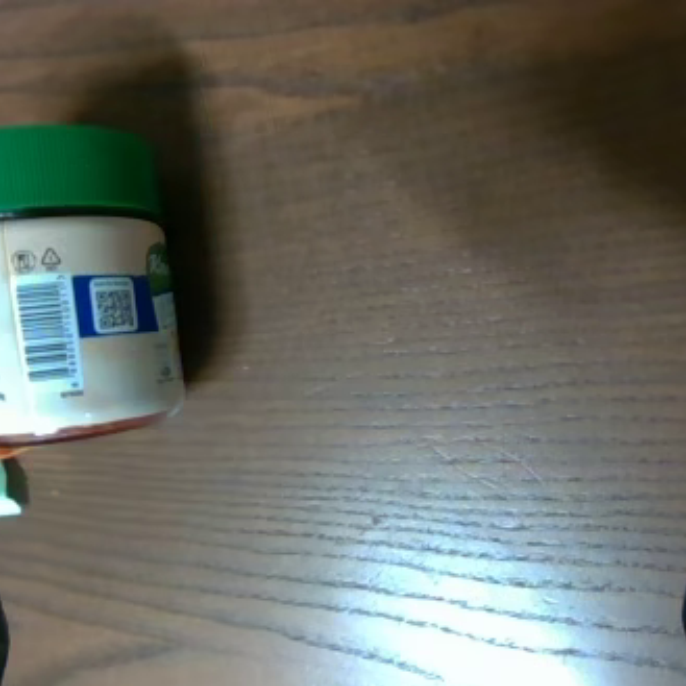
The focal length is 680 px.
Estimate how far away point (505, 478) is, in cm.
19.9
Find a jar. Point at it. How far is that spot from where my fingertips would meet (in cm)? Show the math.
Where the fingertips would meet: at (325, 620), depth ≈ 9.5 cm
Jar: at (49, 251), depth ≈ 18.0 cm
Ahead = object depth − fingertip depth = 18.0 − 9.5 = 8.5 cm
Right of the fingertips ≈ -7.4 cm
Down from the fingertips ≈ -6.7 cm
Distance = √(ahead² + right² + down²) = √(8.5² + (-7.4)² + (-6.7)²) = 13.1 cm
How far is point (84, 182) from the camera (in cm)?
18.5
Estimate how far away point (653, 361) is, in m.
0.18
